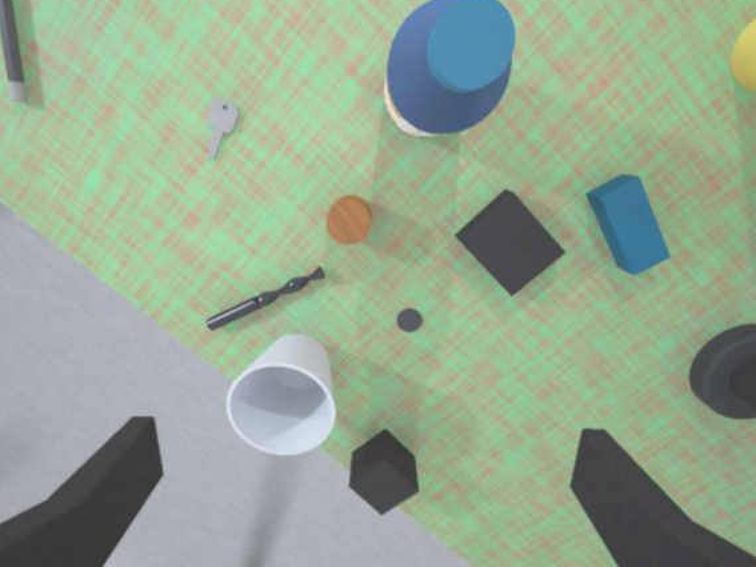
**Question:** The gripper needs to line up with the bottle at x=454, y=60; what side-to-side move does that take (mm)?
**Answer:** Right 31 mm

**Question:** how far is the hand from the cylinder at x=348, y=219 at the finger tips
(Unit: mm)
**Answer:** 233 mm

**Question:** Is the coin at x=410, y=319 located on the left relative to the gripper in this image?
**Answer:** No

